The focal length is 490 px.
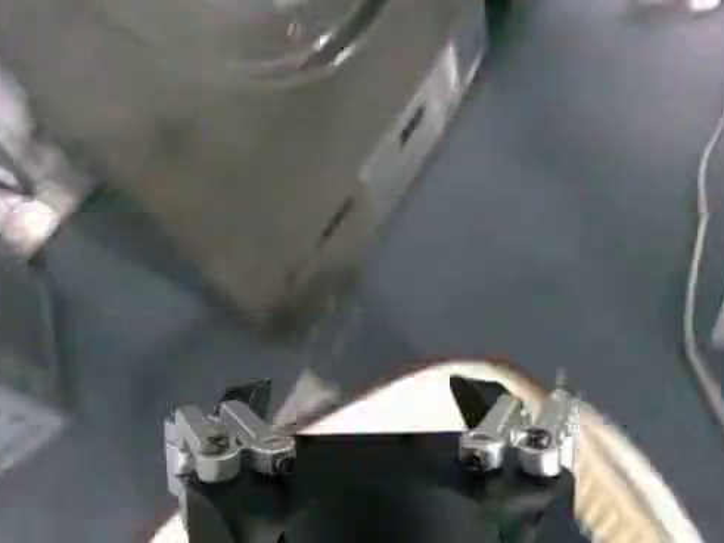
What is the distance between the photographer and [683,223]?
778 millimetres

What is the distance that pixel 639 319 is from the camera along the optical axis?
2.356 ft

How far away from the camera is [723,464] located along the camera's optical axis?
586mm

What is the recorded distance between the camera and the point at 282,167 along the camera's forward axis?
0.735 metres

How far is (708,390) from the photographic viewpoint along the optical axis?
2.088ft

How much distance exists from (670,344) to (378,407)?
46.0cm

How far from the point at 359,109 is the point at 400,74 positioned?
10.6 centimetres

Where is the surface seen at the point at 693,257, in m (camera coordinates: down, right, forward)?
(-0.021, 0.497, 0.743)

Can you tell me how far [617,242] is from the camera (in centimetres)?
79.7

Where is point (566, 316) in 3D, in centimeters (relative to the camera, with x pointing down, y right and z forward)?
(6.9, 31.4, 75.7)

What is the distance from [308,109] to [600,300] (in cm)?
52.6

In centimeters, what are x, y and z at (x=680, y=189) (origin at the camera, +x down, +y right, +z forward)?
(-13.4, 52.1, 81.2)

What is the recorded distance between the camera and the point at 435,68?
900mm

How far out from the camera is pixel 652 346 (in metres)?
0.691

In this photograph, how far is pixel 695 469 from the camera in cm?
59.1

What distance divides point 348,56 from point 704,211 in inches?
23.72
